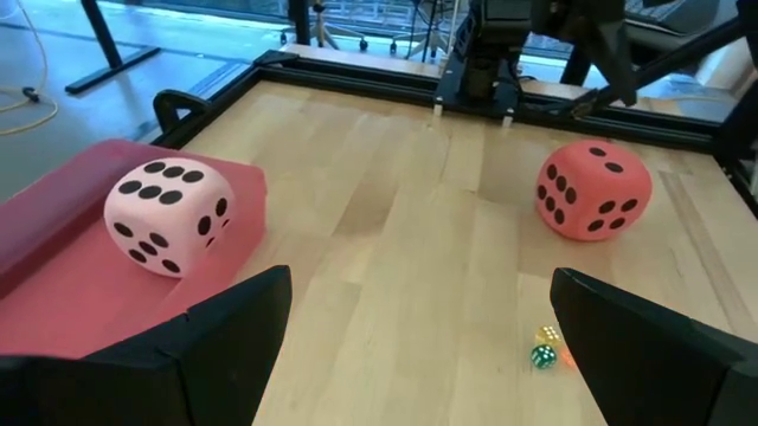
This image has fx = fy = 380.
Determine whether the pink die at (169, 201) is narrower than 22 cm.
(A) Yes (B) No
(A)
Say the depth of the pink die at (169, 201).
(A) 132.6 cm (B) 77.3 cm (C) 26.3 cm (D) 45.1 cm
(C)
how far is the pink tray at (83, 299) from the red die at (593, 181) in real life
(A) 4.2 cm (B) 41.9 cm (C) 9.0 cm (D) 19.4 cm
(B)
